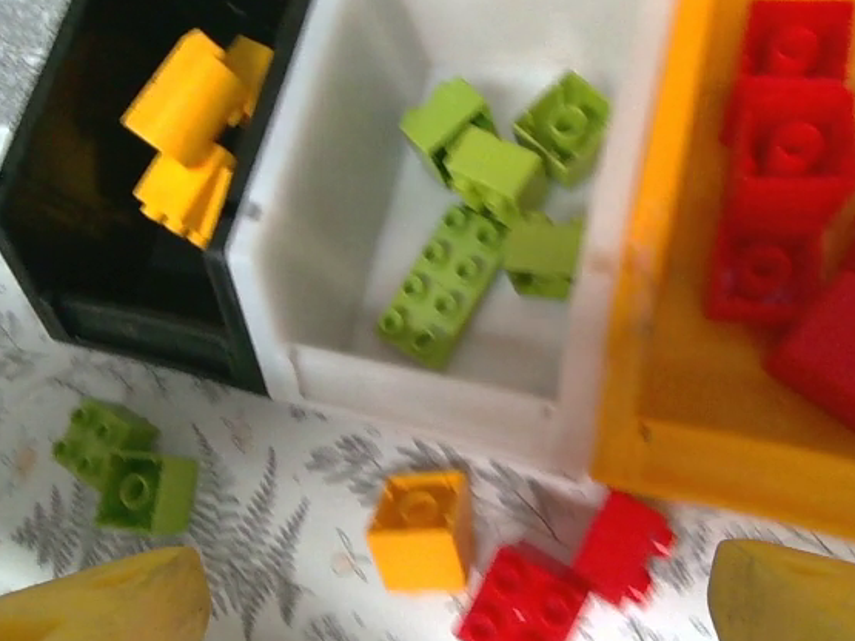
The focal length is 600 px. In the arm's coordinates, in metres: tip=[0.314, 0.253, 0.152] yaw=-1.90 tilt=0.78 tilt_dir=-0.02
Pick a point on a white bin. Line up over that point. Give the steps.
White bin: pixel (416, 390)
Where the gripper would land: (564, 545)
Gap right in the image ≈ -0.041 m
Gap up in the image ≈ 0.052 m
Image right, in the arm's axes = (cos(yaw), sin(yaw)) = (cos(-1.90), sin(-1.90)) = (-0.323, -0.946)
Image up, in the arm's axes = (-sin(yaw), cos(yaw)) = (0.946, -0.323)
Move = gap right * image right + gap up * image up = -0.041 * (-0.323, -0.946) + 0.052 * (0.946, -0.323) = (0.062, 0.022) m
Target = tip + move = (0.314, 0.253) + (0.062, 0.022) = (0.376, 0.275) m
Distance to move = sqrt(0.062^2 + 0.022^2) = 0.066 m
Already lined up (within 0.02 m)? 0.066 >= 0.02, so no
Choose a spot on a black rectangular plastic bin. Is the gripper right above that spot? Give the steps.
Black rectangular plastic bin: pixel (124, 321)
Where the gripper would land: (564, 545)
Gap right in the image ≈ -0.167 m
Gap up in the image ≈ 0.091 m
Image right, in the arm's axes = (cos(yaw), sin(yaw)) = (cos(-1.90), sin(-1.90)) = (-0.323, -0.946)
Image up, in the arm's axes = (-sin(yaw), cos(yaw)) = (0.946, -0.323)
Move = gap right * image right + gap up * image up = -0.167 * (-0.323, -0.946) + 0.091 * (0.946, -0.323) = (0.140, 0.129) m
Target = tip + move = (0.314, 0.253) + (0.140, 0.129) = (0.454, 0.382) m
Distance to move = sqrt(0.140^2 + 0.129^2) = 0.190 m
Lined up (within 0.02 m)? 0.190 >= 0.02, so no
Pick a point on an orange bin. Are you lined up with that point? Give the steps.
Orange bin: pixel (647, 282)
Where the gripper would land: (564, 545)
Gap right in the image ≈ 0.035 m
Gap up in the image ≈ 0.065 m
Image right, in the arm's axes = (cos(yaw), sin(yaw)) = (cos(-1.90), sin(-1.90)) = (-0.323, -0.946)
Image up, in the arm's axes = (-sin(yaw), cos(yaw)) = (0.946, -0.323)
Move = gap right * image right + gap up * image up = 0.035 * (-0.323, -0.946) + 0.065 * (0.946, -0.323) = (0.050, -0.054) m
Target = tip + move = (0.314, 0.253) + (0.050, -0.054) = (0.364, 0.199) m
Distance to move = sqrt(0.050^2 + (-0.054)^2) = 0.074 m
Lined up (within 0.02 m)? 0.074 >= 0.02, so no
